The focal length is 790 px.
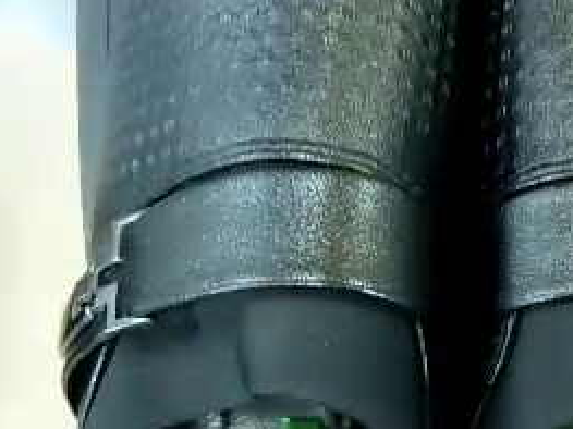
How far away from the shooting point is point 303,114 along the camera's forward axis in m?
0.12

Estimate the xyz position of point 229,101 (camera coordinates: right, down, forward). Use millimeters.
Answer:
(-9, -18, 127)

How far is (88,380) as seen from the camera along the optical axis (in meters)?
0.14

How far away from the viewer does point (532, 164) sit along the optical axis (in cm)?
12.3

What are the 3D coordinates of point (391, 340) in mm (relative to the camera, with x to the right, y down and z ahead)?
(15, 19, 114)

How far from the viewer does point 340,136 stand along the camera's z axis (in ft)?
0.40

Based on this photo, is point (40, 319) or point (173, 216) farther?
point (40, 319)

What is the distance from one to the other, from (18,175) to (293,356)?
0.829ft

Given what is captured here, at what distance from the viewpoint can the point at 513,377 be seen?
0.360 ft

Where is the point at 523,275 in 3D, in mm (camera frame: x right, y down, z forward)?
(36, 9, 115)

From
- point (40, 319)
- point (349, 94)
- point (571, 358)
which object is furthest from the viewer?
point (40, 319)

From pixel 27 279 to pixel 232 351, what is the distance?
0.765 ft

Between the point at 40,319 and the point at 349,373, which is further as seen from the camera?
the point at 40,319

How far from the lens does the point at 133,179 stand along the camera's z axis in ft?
0.44

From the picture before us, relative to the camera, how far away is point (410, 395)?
0.11 m

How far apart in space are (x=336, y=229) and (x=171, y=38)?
0.05m

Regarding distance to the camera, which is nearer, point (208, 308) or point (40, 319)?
point (208, 308)

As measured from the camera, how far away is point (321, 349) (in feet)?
0.36

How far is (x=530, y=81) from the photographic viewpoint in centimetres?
13.1

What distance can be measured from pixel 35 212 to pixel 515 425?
0.863 ft

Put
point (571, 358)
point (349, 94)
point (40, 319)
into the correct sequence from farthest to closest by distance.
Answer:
point (40, 319), point (349, 94), point (571, 358)

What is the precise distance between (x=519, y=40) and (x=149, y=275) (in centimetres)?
7.6

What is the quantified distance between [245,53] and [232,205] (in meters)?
0.03
